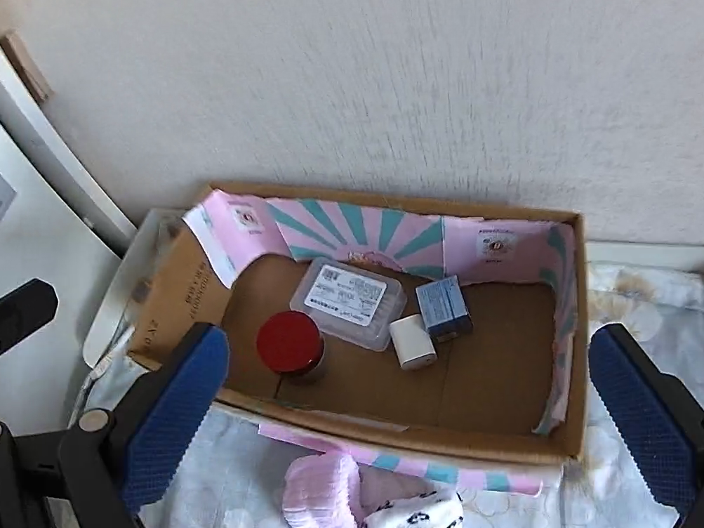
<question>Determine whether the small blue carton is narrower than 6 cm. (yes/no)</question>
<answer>yes</answer>
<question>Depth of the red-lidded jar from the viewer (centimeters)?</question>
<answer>31.9</answer>
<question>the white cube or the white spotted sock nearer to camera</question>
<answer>white spotted sock</answer>
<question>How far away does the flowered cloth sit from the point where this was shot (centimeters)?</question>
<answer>23.1</answer>
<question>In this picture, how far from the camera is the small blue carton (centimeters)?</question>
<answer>32.8</answer>
